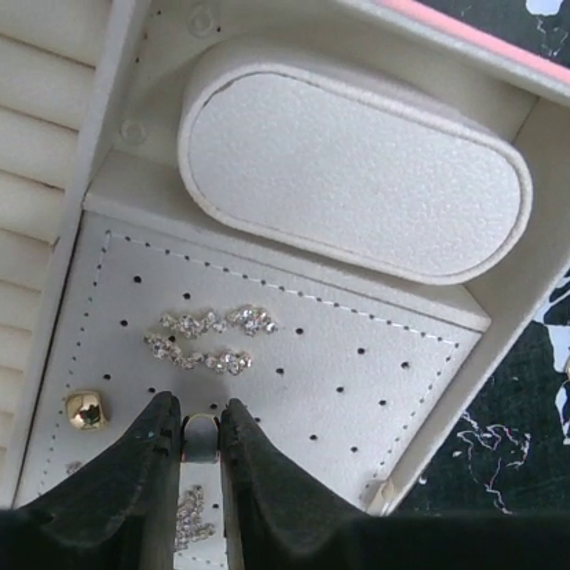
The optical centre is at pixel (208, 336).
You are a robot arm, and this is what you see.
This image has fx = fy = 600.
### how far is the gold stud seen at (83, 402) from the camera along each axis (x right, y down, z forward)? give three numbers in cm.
[-3.2, 1.7, 15.3]

